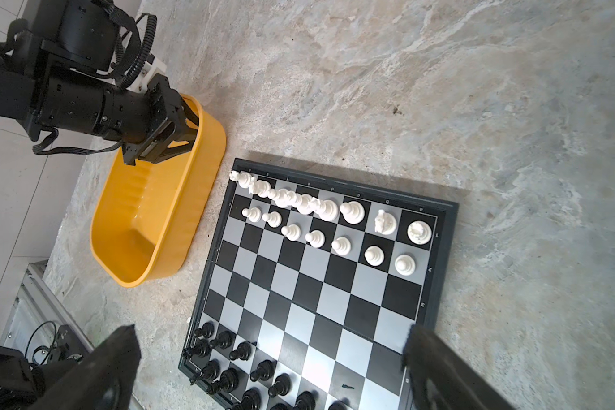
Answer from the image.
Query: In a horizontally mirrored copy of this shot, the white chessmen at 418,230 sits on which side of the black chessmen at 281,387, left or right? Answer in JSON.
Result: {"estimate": "left"}
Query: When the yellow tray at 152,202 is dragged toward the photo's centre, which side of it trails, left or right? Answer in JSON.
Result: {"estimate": "left"}
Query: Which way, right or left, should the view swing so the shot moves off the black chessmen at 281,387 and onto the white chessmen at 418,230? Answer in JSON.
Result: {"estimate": "right"}
